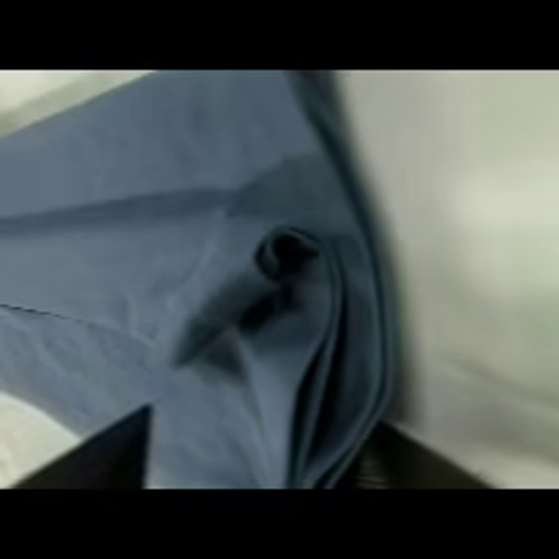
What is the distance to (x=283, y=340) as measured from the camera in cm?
19.1

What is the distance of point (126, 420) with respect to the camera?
17.7 centimetres

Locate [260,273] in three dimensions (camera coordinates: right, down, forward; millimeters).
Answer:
(6, -12, 185)

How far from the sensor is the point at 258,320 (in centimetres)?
19.8

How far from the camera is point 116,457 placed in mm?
151

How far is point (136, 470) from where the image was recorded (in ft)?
0.564

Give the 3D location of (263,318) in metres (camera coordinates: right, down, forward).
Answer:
(0.007, 0.003, 0.196)

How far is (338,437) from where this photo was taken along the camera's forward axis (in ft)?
0.606

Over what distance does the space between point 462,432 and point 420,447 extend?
0.043 ft

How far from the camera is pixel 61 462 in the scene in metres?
0.145

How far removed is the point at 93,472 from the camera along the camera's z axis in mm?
139

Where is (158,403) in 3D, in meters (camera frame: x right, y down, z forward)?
(-0.039, 0.043, 0.267)

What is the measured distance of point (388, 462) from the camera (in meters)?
0.153
